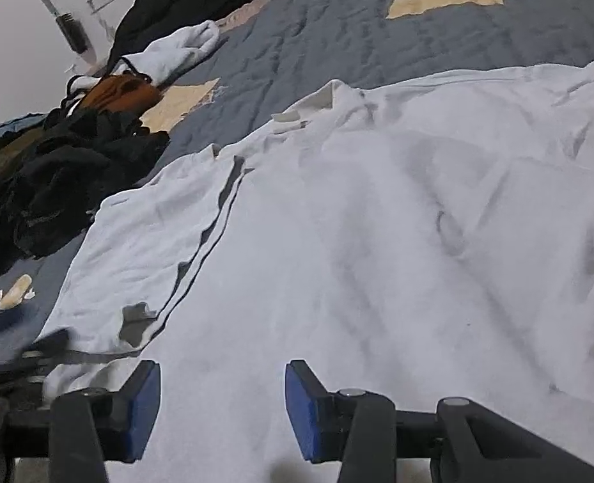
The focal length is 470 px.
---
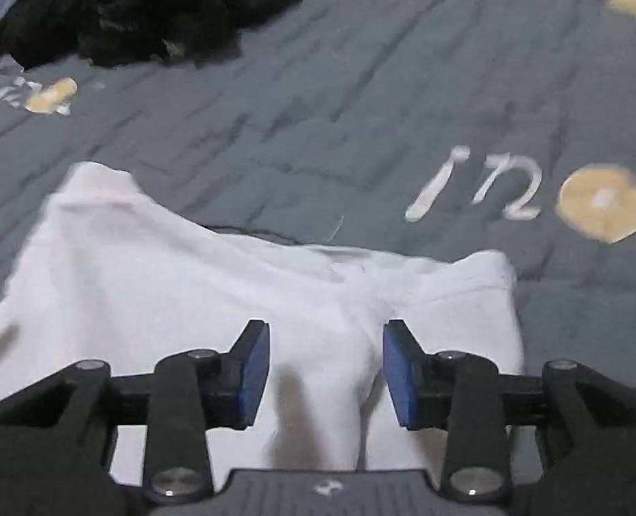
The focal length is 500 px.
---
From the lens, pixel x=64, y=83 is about 52.5 centimeters away.
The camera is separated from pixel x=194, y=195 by 34.1 centimeters.
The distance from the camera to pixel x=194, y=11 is 43.7 centimeters.
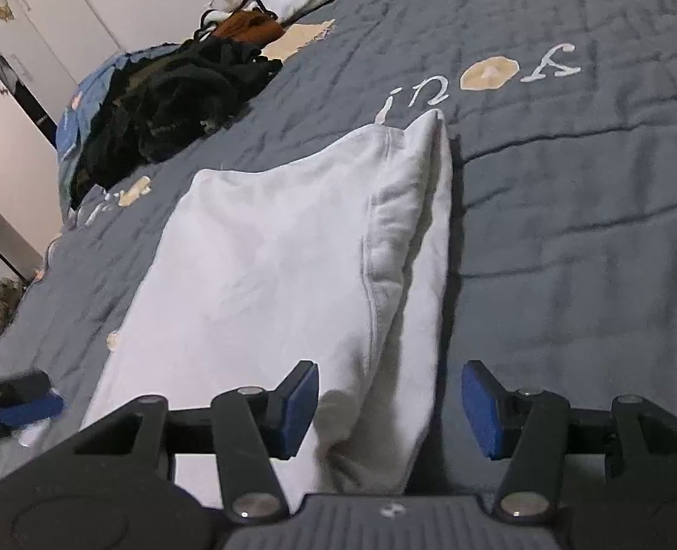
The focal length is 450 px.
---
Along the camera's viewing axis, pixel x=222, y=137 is 60.9 centimeters out.
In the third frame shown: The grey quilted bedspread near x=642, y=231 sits 20.1 centimeters from the camera.
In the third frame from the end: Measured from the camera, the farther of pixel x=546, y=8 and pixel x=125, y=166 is pixel x=125, y=166.
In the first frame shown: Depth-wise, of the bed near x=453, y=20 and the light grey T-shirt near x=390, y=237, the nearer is the light grey T-shirt.
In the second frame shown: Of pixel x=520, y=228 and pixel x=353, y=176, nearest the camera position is pixel x=520, y=228.
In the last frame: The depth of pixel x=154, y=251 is 48.0 centimeters.
